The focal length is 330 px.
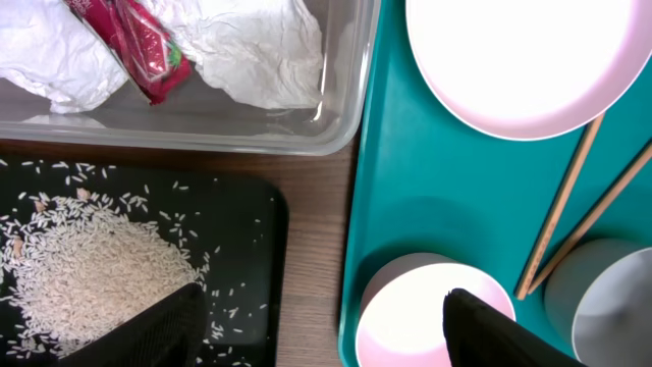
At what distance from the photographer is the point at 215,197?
25.3cm

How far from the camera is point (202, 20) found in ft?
0.684

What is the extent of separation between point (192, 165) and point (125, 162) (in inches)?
1.88

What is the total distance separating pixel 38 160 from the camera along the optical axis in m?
0.236

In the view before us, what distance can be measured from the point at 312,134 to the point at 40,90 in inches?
7.09

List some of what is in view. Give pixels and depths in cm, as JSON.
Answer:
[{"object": "pale bowl", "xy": [428, 316], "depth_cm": 28.7}, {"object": "red wrapper", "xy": [144, 42], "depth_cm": 19.7}]

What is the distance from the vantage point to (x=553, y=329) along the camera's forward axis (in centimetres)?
30.5

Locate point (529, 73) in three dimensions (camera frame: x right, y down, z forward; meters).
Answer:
(0.152, -0.083, 0.247)

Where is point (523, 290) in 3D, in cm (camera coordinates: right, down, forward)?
(17.1, 9.2, 28.6)

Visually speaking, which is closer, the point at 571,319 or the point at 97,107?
the point at 97,107

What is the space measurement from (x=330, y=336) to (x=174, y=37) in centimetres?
26.2

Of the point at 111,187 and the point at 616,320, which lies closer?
the point at 111,187

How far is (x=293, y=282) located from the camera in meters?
0.277

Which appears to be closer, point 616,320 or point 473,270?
point 473,270

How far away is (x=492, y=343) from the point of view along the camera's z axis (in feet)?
0.229

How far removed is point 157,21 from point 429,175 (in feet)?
0.711

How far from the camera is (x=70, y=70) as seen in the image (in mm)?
208

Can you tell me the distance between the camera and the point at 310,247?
27.1 centimetres
